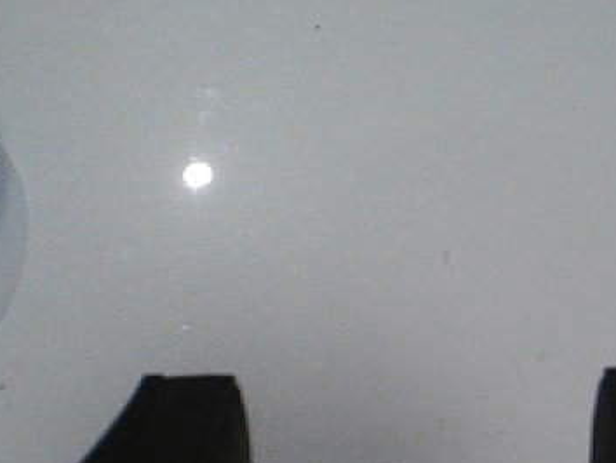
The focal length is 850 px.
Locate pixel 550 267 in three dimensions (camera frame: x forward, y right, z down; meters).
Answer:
(0.379, 0.109, 0.016)

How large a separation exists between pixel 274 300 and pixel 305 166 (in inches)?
2.76

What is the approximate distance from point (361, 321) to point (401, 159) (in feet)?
0.28

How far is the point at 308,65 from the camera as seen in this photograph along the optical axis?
1.453 feet

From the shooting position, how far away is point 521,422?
350mm

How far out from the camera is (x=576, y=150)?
405 millimetres

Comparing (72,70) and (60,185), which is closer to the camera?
(60,185)

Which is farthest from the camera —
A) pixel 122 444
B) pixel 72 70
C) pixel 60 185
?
pixel 72 70

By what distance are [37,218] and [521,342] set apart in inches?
9.03

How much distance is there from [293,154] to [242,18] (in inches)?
3.58

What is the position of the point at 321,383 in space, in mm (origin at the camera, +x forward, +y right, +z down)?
(367, 6, 64)

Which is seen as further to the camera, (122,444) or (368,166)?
(368,166)

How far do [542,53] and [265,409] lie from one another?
8.95 inches

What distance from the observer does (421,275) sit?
0.38m

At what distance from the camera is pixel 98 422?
370mm

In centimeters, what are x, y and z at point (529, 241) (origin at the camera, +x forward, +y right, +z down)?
(38.6, 10.2, 0.5)

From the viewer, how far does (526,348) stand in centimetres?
36.3

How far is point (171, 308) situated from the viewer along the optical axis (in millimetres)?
389

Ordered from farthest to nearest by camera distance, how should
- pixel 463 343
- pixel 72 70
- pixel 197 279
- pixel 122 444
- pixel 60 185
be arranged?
pixel 72 70 → pixel 60 185 → pixel 197 279 → pixel 463 343 → pixel 122 444

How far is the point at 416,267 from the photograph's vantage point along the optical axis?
0.39 metres

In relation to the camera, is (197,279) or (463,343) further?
(197,279)

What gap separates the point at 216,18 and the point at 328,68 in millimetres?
69

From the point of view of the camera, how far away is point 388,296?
14.98 inches
